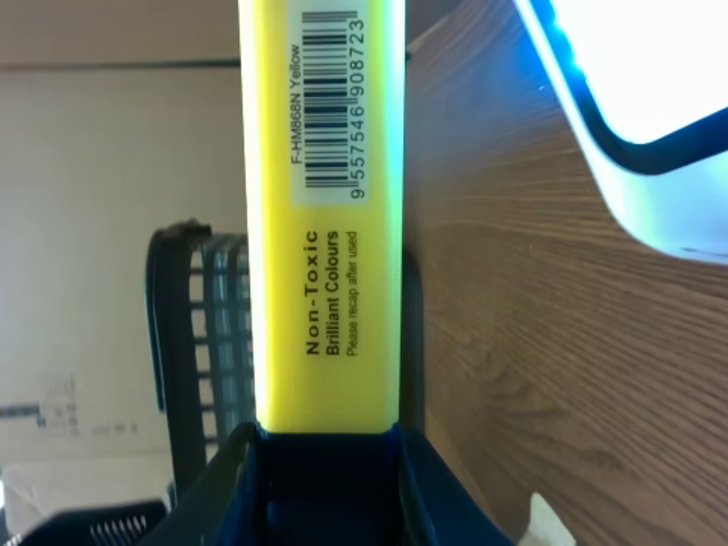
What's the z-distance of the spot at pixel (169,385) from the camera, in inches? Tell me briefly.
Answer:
Estimated at 18.7 inches.
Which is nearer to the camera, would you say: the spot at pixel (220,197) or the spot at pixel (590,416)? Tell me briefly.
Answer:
Pretty sure it's the spot at pixel (590,416).
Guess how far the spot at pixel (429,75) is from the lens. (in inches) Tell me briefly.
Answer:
18.4 inches.
